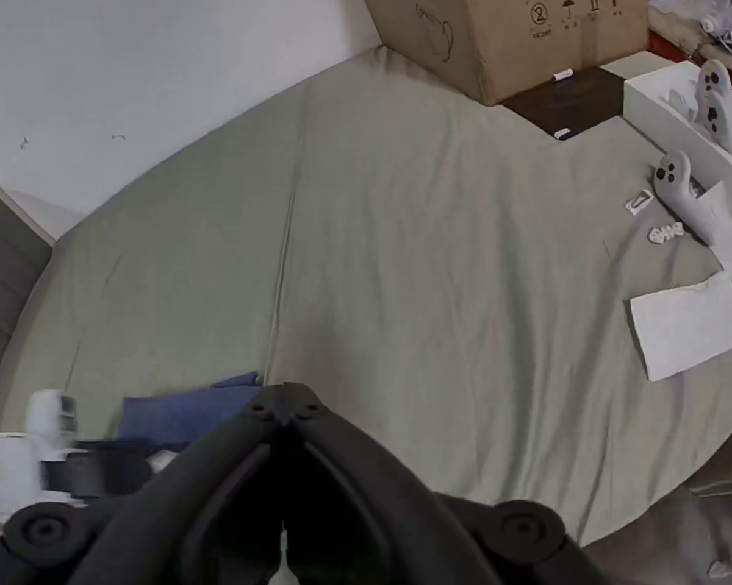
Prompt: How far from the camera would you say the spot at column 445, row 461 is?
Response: 28.8 cm

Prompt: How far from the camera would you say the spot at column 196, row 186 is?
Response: 74.7 cm

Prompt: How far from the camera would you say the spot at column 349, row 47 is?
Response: 90.9 cm

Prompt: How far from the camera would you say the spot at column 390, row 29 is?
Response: 77.8 cm

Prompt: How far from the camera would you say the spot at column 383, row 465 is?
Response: 7.4 cm

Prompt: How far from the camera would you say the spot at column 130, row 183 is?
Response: 98.4 cm

